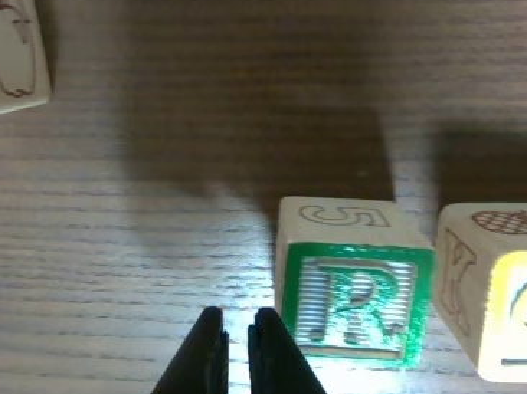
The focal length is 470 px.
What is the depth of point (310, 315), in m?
0.10
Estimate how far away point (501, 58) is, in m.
0.11
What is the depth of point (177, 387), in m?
0.07
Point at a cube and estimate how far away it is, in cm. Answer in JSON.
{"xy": [353, 252], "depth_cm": 9.4}
